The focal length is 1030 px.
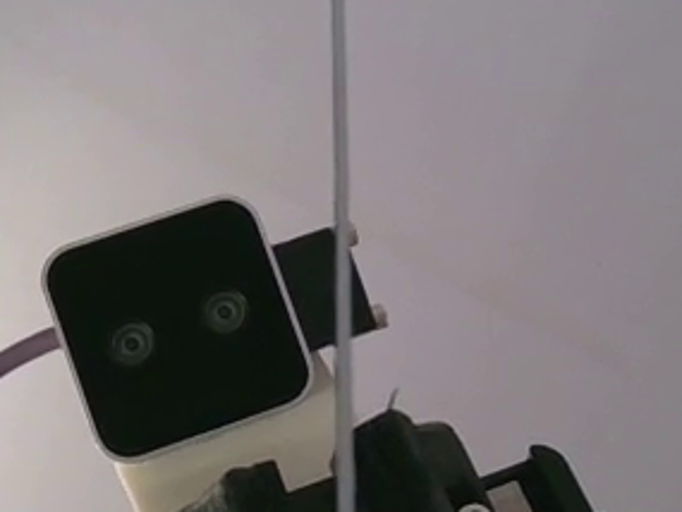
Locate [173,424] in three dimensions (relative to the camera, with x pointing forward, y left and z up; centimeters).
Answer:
(18.4, 3.0, -3.1)

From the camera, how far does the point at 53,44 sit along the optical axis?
2.289 ft

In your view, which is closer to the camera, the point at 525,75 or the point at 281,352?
the point at 281,352

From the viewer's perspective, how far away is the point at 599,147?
69.8cm

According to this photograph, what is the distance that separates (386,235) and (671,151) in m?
0.198

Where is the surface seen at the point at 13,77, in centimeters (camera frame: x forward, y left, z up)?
(69.8, 21.8, 11.7)

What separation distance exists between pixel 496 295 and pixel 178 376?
0.532 m

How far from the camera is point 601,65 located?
2.286 feet

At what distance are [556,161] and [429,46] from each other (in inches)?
4.48

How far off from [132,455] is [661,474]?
23.81 inches

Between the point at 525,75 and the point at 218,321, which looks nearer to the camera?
the point at 218,321

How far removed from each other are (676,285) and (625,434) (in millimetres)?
107

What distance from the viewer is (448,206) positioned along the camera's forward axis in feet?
2.294

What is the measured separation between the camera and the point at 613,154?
0.698m

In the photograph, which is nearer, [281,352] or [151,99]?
[281,352]

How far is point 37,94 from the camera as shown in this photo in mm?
698

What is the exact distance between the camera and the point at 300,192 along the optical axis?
0.698 m

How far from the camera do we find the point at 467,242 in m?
0.700

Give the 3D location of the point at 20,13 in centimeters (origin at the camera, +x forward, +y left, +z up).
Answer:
(69.8, 21.2, 15.9)

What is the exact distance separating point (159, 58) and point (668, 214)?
356 mm

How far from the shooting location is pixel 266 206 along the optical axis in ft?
2.289
